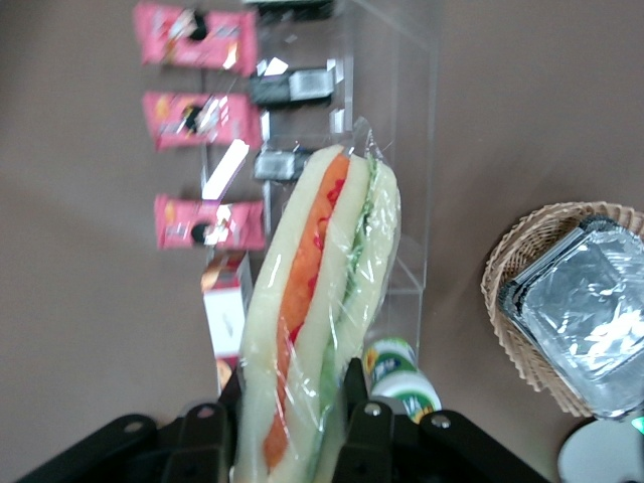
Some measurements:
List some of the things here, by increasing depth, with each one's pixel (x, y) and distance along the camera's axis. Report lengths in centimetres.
1. green white container: [390, 365]; 33.2 cm
2. pink snack packet: [178, 35]; 38.5 cm
3. white red box: [226, 283]; 40.3 cm
4. pink snack packet: [173, 119]; 40.3 cm
5. pink snack packet: [179, 222]; 43.1 cm
6. clear acrylic rack: [383, 61]; 45.6 cm
7. silver foil packet: [581, 303]; 48.0 cm
8. wicker basket: [533, 234]; 49.9 cm

